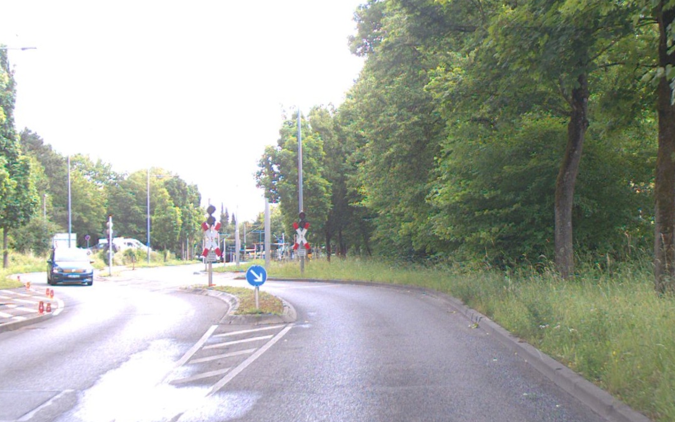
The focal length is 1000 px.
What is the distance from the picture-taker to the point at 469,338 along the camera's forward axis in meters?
15.1

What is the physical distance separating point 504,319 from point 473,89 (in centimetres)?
1017

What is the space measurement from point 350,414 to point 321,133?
183 feet

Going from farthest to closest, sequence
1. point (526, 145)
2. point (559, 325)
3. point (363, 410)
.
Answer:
point (526, 145) > point (559, 325) > point (363, 410)

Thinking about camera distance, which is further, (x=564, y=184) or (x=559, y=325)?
(x=564, y=184)

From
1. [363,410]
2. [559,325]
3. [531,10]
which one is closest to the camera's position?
[363,410]

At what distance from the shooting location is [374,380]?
10919mm

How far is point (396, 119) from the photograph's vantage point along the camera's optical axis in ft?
104

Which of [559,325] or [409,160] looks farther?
[409,160]

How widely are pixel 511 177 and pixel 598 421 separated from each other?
1700cm

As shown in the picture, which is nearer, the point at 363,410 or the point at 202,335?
the point at 363,410

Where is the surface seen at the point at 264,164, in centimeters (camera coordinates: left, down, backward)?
(397, -240, -5502)

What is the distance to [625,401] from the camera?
8.38 m

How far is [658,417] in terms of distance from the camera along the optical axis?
7521mm

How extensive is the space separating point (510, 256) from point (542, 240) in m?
0.99

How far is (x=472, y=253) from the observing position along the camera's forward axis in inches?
1009

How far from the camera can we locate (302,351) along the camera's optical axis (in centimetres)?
1390

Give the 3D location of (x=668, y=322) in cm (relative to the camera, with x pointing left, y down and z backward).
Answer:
(-388, 125, -1142)

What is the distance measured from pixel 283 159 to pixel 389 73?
1922cm

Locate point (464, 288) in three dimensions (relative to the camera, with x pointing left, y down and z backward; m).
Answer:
(-2.73, 1.59, -21.26)

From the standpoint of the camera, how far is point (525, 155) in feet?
90.0

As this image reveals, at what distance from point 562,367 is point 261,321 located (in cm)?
944

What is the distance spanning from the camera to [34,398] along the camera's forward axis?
10.1 meters
